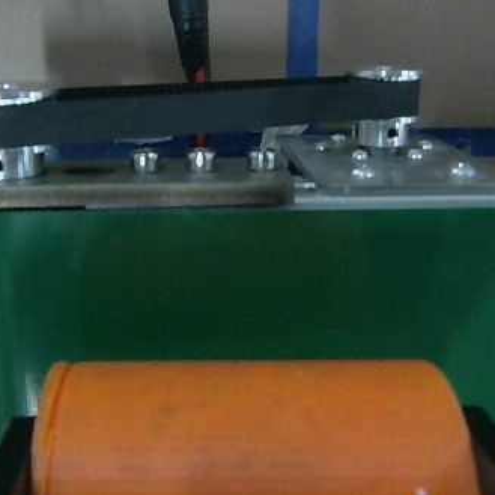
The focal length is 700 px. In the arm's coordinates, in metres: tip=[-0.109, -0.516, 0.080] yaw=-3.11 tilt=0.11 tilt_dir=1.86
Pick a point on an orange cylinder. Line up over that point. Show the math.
Orange cylinder: pixel (250, 443)
Going straight down, the gripper lands at: (215, 290)
Offset right in the picture ≈ -0.001 m
Offset up in the picture ≈ 0.019 m, ignoring height (the point only appears below the landing spot because of the viewpoint)
Picture right, in the arm's axes = (cos(yaw), sin(yaw)) = (cos(-3.11), sin(-3.11)) = (-1.000, -0.032)
Picture up, in the arm's axes = (-sin(yaw), cos(yaw)) = (0.032, -1.000)
Move = offset right × picture right + offset up × picture up = -0.001 × (-1.000, -0.032) + 0.019 × (0.032, -1.000) = (0.002, -0.019) m
Goal = tip + move = (-0.109, -0.516) + (0.002, -0.019) = (-0.107, -0.535) m
Distance to move = √(0.002² + (-0.019)²) = 0.019 m
Lined up already (within 0.02 m)? 0.019 < 0.02, so yes
